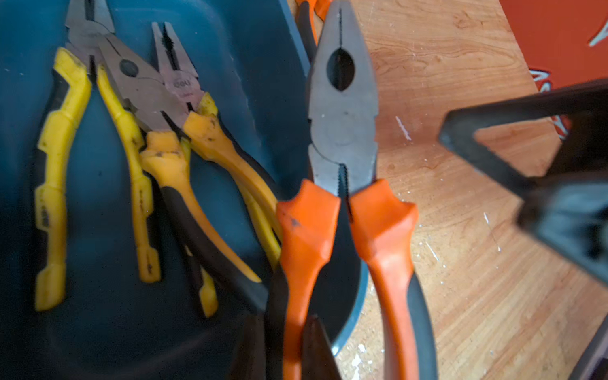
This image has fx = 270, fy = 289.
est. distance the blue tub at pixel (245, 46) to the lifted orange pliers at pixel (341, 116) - 12.3 cm
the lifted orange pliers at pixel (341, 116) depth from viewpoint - 10.0 cm
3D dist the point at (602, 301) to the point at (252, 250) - 52.5 cm
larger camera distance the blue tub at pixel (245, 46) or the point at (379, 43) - the point at (379, 43)
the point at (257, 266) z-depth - 17.6 cm
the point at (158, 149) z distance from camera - 12.8 cm
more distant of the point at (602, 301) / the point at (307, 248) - the point at (602, 301)
